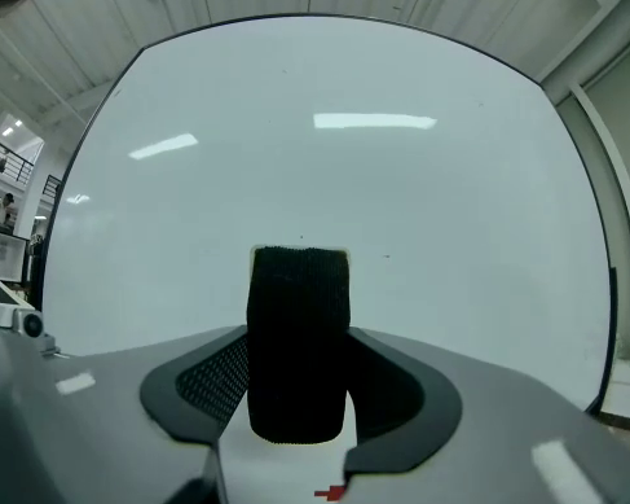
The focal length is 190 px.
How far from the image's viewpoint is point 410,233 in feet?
0.585

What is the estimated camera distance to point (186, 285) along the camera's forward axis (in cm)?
16.9

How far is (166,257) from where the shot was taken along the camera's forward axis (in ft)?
0.560

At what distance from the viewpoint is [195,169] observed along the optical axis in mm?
181

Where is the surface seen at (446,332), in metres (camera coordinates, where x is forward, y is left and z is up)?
(0.174, -0.135, -0.083)

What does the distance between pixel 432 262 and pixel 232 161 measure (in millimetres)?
228

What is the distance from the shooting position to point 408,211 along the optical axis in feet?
0.595

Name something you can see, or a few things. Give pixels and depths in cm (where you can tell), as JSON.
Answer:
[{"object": "whiteboard", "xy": [342, 172], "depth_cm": 18.5}, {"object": "eraser", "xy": [299, 346]}]

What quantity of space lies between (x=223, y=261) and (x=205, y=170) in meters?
0.102

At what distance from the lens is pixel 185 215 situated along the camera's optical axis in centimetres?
17.4

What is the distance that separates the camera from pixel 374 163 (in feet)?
0.617

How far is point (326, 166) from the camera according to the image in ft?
0.608

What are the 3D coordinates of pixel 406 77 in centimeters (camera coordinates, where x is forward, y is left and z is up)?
(21.1, -13.9, 25.2)

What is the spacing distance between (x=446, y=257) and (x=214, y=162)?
0.262 m

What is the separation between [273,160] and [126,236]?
194mm
